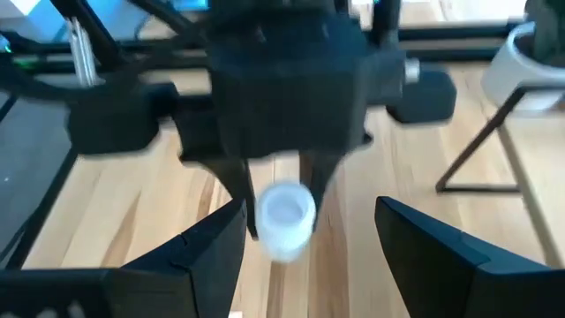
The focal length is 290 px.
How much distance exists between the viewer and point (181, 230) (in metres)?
0.360

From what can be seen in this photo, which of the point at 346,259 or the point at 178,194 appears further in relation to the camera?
the point at 178,194

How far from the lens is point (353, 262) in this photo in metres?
0.321

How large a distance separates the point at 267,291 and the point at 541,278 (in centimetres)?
30.4

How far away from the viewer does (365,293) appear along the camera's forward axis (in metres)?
0.303

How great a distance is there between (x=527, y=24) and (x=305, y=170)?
15.99 inches

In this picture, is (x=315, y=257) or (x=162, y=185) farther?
(x=162, y=185)

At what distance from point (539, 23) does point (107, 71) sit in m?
0.647

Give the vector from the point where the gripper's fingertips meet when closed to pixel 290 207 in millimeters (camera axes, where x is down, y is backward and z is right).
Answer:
(7, -44, -9)

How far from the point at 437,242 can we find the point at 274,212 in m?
0.091

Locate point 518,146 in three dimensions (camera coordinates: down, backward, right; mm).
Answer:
(-10, -216, 175)

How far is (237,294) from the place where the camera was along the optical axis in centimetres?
31.4

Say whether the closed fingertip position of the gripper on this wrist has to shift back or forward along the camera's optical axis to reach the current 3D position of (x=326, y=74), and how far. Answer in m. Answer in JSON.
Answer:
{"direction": "back", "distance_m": 0.017}

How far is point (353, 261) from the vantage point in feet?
1.057

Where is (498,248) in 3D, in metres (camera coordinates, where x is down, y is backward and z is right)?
(0.021, -0.066, 0.049)

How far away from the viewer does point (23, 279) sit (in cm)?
3.5

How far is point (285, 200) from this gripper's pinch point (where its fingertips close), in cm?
4.5

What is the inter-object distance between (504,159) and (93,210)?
55.0 cm

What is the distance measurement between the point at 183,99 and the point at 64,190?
40.1cm

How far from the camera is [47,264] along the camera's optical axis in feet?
1.150

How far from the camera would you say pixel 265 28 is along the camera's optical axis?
108 millimetres

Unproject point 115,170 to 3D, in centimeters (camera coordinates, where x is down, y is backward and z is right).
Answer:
(1.7, -41.4, -25.3)

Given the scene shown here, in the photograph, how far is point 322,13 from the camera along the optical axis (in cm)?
11.0

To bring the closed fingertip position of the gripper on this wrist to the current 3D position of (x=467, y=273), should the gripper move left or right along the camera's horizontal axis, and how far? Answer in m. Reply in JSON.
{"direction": "right", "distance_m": 0.027}

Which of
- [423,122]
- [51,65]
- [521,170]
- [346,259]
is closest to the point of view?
[423,122]

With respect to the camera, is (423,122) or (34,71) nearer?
(423,122)

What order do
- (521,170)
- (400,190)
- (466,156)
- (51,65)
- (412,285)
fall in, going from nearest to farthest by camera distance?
(412,285), (521,170), (466,156), (400,190), (51,65)
